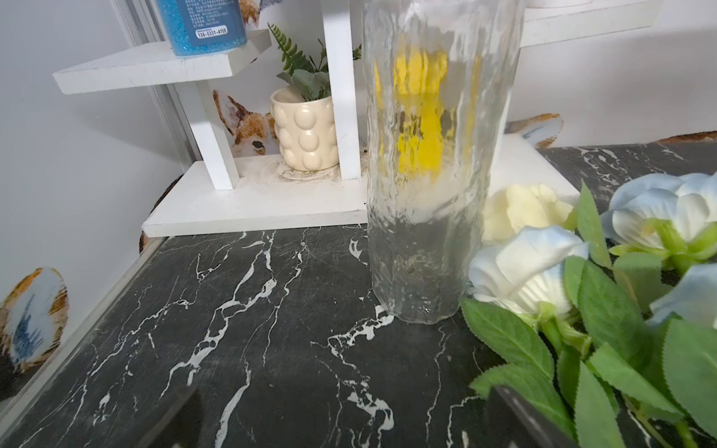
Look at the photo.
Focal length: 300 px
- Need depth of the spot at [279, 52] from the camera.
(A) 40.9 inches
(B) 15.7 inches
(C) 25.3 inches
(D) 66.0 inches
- B
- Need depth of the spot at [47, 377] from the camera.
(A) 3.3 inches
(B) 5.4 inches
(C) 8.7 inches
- C
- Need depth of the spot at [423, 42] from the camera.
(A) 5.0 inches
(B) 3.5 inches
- A
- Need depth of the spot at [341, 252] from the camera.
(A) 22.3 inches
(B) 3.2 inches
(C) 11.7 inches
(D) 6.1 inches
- C
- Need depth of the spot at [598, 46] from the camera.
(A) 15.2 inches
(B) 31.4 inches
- A
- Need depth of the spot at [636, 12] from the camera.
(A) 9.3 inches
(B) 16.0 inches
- A
